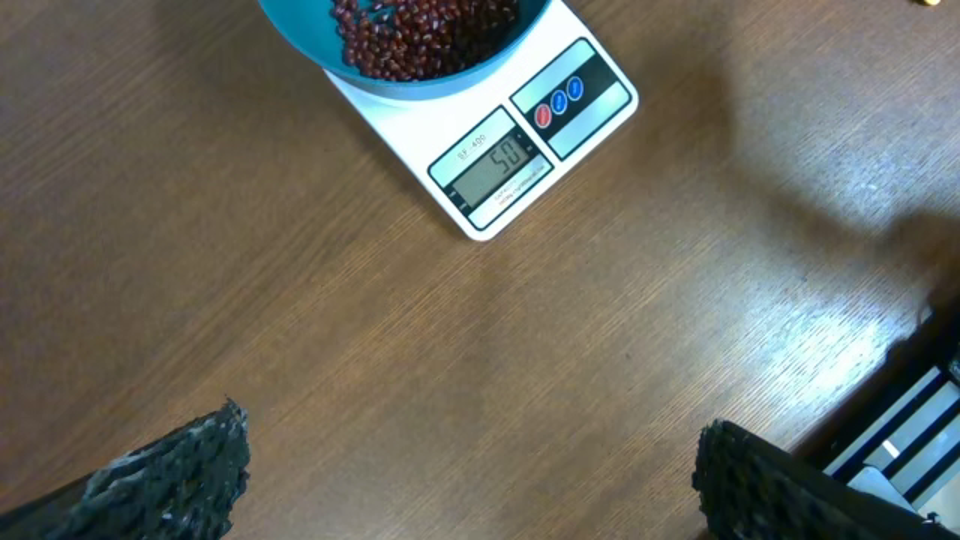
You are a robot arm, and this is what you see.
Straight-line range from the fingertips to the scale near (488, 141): 26cm.
